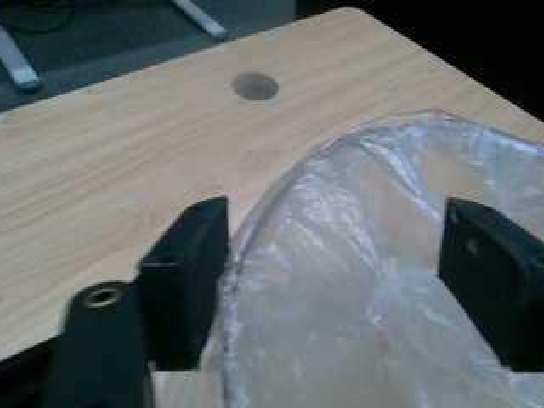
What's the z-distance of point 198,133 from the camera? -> The camera is separated from point 198,133 by 0.351 meters.
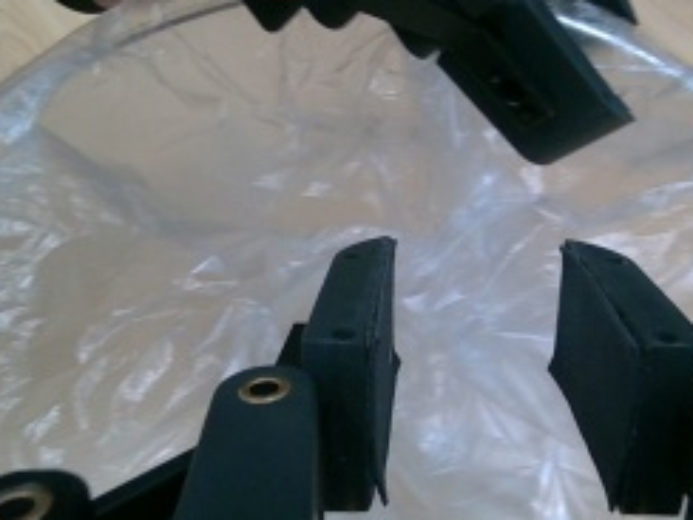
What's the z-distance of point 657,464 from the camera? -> The camera is separated from point 657,464 by 0.072 meters.
